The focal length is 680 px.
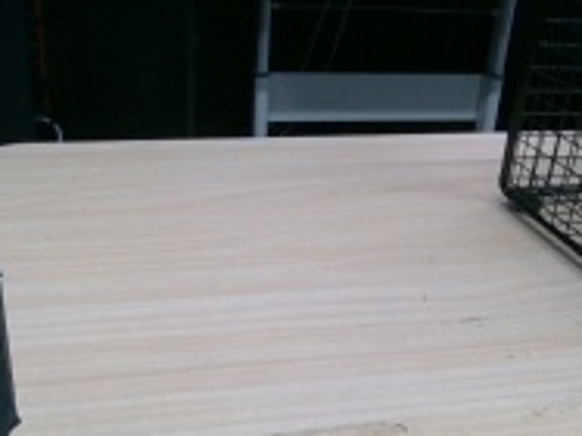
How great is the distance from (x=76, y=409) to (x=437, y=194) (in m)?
0.275

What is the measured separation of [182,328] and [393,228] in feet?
0.490

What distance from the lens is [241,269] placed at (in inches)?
12.65

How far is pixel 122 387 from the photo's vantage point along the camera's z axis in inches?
9.21

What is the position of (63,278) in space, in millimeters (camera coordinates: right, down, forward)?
(-103, 28, 304)

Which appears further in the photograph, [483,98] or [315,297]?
[483,98]

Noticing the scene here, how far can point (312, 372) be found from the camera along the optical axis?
9.81 inches

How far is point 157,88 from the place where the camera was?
185.6 centimetres

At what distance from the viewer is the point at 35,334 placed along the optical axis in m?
0.262

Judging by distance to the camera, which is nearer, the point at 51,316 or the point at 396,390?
the point at 396,390

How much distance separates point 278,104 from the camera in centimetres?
182.9

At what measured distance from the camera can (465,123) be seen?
1.940 metres

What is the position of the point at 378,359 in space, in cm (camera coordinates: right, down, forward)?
(3.3, 5.4, 25.9)

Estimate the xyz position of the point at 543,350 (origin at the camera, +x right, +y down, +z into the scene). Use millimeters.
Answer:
(101, 53, 271)

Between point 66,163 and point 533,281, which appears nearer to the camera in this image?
point 533,281

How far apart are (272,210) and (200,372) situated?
0.520ft

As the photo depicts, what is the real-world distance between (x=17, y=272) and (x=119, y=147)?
0.614ft

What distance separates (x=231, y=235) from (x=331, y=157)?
15.3 centimetres

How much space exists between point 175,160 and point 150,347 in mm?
223

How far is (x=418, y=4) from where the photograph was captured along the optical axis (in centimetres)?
204.3

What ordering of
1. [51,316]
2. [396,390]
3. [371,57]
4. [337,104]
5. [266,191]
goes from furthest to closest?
[371,57] > [337,104] > [266,191] > [51,316] > [396,390]

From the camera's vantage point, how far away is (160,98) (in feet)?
6.123

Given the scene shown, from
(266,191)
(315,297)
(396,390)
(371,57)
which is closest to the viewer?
(396,390)
